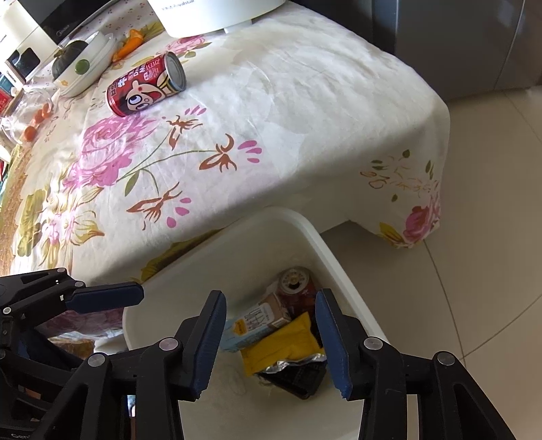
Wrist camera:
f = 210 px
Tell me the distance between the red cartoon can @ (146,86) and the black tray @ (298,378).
44.4 cm
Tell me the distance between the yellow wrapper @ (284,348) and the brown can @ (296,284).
10.3 cm
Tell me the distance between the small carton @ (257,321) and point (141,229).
24.7 cm
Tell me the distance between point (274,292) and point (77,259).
28.9 cm
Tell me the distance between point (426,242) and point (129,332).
50.4 cm
